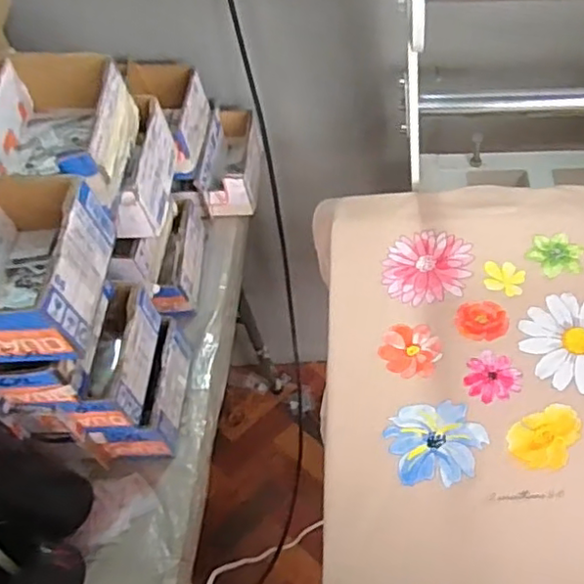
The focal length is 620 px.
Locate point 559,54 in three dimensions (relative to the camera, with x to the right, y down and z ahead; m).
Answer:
(0.448, -0.386, 0.993)

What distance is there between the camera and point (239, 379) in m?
1.75

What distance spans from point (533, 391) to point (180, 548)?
0.44m

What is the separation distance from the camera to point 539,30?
38.34 inches

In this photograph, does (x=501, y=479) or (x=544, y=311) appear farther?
(x=544, y=311)

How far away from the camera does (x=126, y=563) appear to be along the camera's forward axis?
0.72 m

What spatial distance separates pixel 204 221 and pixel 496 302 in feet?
1.63

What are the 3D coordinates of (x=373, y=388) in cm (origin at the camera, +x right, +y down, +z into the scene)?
(9.2, 10.6, 64.2)

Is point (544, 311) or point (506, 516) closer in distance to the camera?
point (506, 516)

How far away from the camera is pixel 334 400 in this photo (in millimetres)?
640

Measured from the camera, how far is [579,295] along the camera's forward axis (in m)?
0.67

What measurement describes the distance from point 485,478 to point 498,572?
8.7 centimetres

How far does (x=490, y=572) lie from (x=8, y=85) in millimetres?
705

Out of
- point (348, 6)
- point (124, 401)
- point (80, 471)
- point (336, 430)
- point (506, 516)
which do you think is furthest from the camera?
point (348, 6)

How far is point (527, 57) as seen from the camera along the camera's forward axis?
3.274 feet

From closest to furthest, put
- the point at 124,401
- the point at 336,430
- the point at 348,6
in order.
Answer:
the point at 336,430
the point at 124,401
the point at 348,6

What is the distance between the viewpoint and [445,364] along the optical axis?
0.64 meters

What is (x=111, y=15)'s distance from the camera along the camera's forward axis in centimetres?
100.0

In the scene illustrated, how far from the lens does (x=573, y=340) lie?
629 mm

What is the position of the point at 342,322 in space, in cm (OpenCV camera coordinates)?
(6.5, 3.9, 70.1)

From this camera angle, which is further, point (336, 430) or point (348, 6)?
point (348, 6)

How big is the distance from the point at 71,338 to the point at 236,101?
25.30 inches

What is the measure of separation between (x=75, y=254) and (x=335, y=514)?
326 mm
